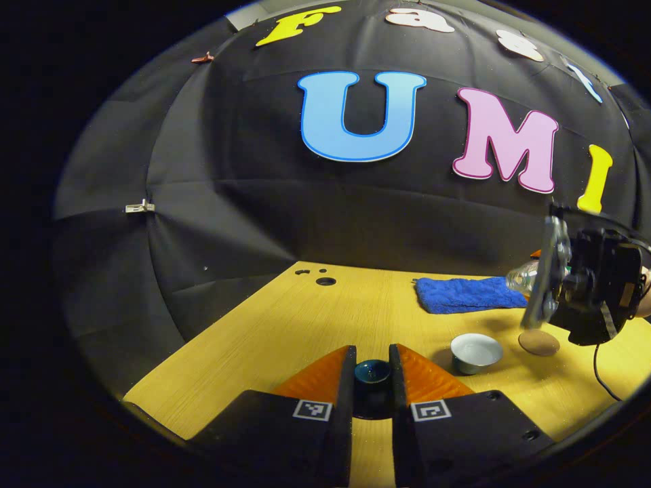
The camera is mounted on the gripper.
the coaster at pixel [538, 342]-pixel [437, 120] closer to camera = The coaster at pixel [538, 342].
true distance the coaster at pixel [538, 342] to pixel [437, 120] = 21.7 centimeters.
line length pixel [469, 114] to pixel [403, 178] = 10.1 centimeters.
